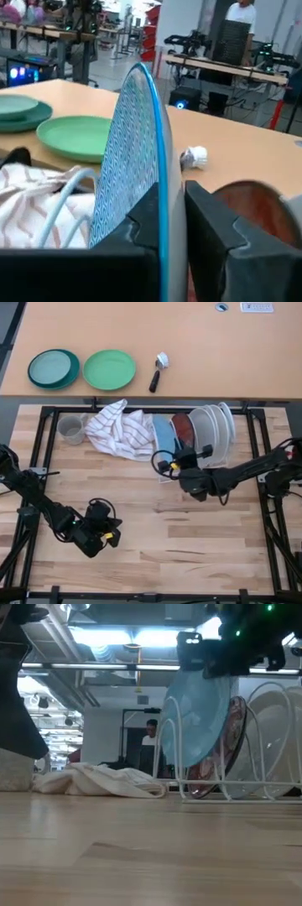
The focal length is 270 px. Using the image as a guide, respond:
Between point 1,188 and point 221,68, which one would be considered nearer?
point 1,188

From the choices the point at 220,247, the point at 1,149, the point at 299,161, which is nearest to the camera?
the point at 220,247

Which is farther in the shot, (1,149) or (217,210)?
(1,149)

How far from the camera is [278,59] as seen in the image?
3410 mm

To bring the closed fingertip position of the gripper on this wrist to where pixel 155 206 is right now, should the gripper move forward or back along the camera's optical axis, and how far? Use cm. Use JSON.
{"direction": "back", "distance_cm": 2.8}

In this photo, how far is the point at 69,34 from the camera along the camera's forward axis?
3283 millimetres

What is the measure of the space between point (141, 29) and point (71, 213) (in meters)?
5.144

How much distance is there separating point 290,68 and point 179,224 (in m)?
3.948

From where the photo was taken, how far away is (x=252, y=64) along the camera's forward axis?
3.405 meters

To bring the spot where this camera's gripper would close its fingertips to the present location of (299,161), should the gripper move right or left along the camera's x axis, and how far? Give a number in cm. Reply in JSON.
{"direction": "right", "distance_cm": 47.0}

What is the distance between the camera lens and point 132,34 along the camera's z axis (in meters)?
5.046

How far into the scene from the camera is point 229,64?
3218 millimetres

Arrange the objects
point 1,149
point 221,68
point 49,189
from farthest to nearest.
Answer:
1. point 221,68
2. point 1,149
3. point 49,189

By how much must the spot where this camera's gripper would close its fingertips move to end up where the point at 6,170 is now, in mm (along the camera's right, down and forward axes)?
(-256, 15, 350)

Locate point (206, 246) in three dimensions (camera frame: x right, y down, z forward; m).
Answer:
(0.015, 0.026, 0.073)

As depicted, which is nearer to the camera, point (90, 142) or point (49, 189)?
point (49, 189)

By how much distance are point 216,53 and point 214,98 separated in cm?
53.6

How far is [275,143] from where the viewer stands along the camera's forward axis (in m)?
1.021

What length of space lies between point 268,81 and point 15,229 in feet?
10.715

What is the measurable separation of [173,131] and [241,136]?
0.276 meters

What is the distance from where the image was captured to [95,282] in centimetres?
3.5

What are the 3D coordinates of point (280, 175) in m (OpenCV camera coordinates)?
(0.357, 0.068, 0.756)

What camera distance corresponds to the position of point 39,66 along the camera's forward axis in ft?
10.160

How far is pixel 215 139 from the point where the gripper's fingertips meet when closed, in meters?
0.858

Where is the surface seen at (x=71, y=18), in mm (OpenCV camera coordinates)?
(-1005, -1673, 3410)

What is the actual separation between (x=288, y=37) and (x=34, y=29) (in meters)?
3.529

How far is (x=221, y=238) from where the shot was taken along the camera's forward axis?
64mm
